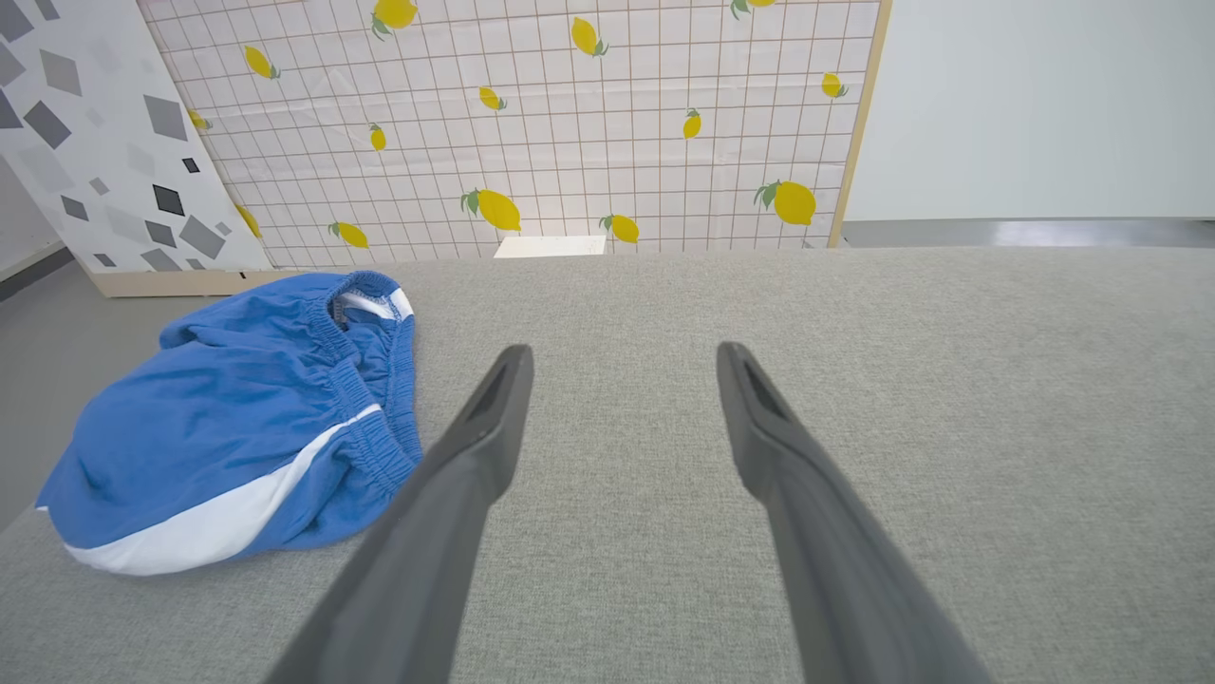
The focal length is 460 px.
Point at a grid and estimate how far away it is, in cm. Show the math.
Location: (584, 153)
Edge pixels: (202, 133), (851, 133)
Apparent size = 851 - 202 = 649 px
True size: about 125.6 cm
Distance from the camera = focal length * true size / apparent size = 460 * 125.6 / 649 = 89.0 cm
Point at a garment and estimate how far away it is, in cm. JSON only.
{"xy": [242, 454], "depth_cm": 22.5}
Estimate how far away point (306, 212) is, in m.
0.994
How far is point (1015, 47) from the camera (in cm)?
85.2
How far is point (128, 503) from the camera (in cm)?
20.1
